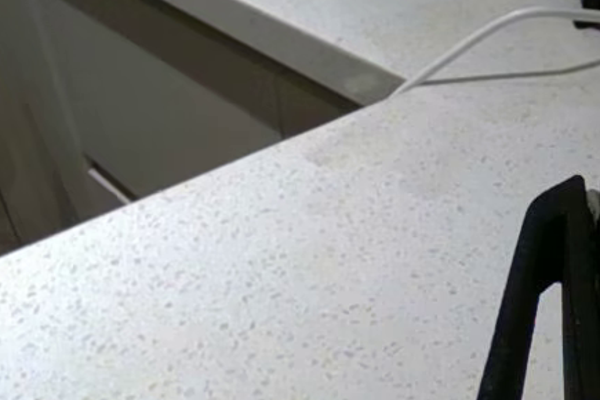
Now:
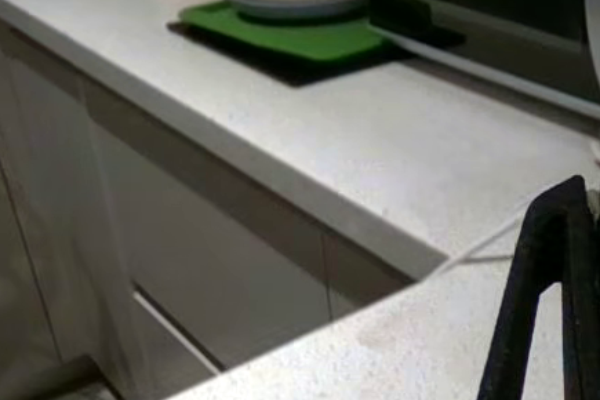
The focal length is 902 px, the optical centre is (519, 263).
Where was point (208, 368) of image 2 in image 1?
hidden
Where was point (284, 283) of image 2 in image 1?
[235, 129]
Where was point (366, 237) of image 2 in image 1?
[318, 68]
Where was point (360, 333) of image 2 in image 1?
[308, 151]
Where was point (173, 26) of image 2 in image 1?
out of view
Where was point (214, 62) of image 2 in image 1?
out of view
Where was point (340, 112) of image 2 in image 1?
out of view
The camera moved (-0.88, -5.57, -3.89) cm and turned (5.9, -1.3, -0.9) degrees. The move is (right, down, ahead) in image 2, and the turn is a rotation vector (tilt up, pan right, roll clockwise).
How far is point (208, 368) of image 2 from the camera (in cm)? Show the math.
Same point in image 1: hidden, so can't triangulate
Depth ≈ 119.4 cm
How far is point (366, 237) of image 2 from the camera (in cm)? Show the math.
Same point in image 1: (318, 68)
Lens distortion: small
Corrected for the turn = (318, 68) rotated by (-5.9, 1.3, 0.9) degrees = (345, 161)
Shift in y = 161 − 237 = -76 px
Pixels from centre = 161 − 263 = -102 px
Depth = (focal length × move down − pixels from centre × move ahead) / shift = (902 × (-5.57) − (-102) × (-3.89)) / (-76) = (-5024.14 − 396.78) / (-76) = -5420.92 / (-76) = 71.3 cm
